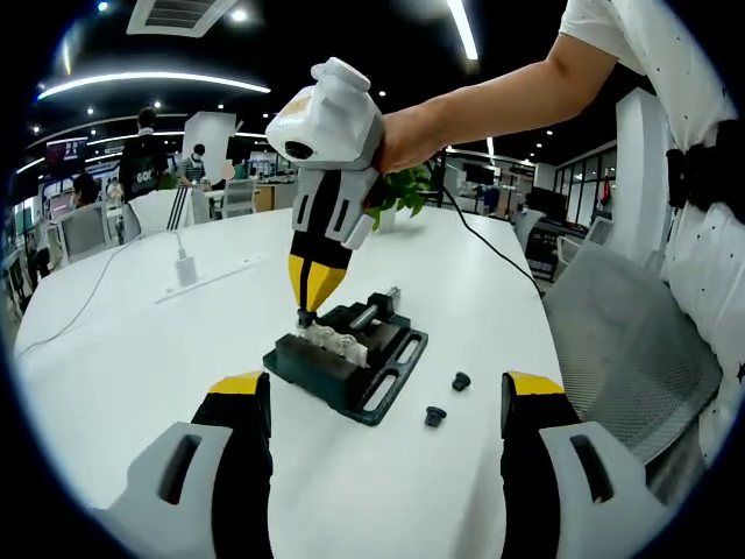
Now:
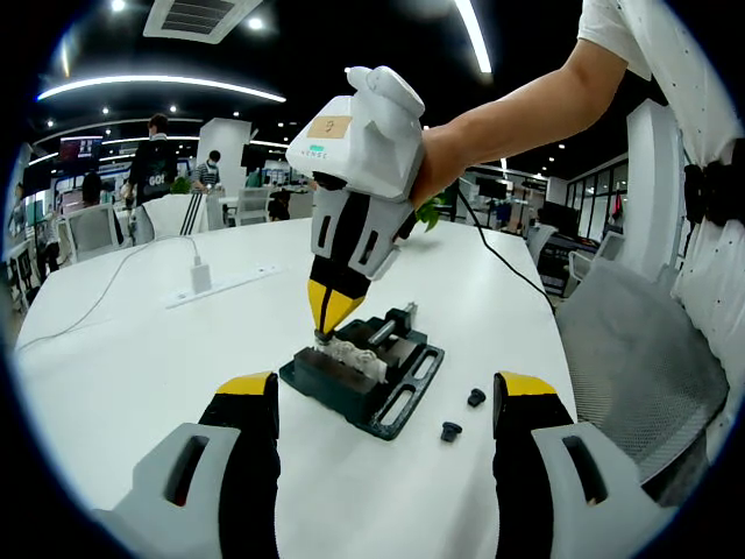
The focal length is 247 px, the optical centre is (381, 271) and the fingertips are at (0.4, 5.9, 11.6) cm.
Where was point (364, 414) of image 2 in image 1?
[347, 399]
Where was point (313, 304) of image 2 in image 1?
[293, 279]
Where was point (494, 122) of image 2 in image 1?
[467, 107]
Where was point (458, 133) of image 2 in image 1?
[428, 114]
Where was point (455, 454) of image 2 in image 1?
[440, 440]
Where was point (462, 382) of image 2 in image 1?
[446, 366]
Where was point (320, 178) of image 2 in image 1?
[291, 146]
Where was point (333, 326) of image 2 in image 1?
[314, 305]
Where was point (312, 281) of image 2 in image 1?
[292, 255]
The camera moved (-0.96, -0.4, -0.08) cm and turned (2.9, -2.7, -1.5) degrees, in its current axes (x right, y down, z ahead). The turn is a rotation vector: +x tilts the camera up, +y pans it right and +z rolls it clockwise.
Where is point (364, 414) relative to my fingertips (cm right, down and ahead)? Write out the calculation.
Match in image 1: (347, 399)
Lens distortion: too large to triangulate
Depth by eye ≈ 18.2 cm
Right of the camera ≈ -1.4 cm
Down from the camera ≈ 11.9 cm
From the fingertips = (right, down, depth) − fingertips = (-1.4, 11.9, 18.2) − (0.4, 5.9, 11.6) = (-1.8, 6.0, 6.6) cm
Is that point where the fingertips would close? no
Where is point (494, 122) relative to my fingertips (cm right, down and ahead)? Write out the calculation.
Match in image 1: (467, 107)
Lens distortion: too large to triangulate
Depth by eye ≈ 16.2 cm
Right of the camera ≈ 9.4 cm
Down from the camera ≈ -12.4 cm
From the fingertips = (right, down, depth) − fingertips = (9.4, -12.4, 16.2) − (0.4, 5.9, 11.6) = (9.0, -18.3, 4.6) cm
Is that point where the fingertips would close? no
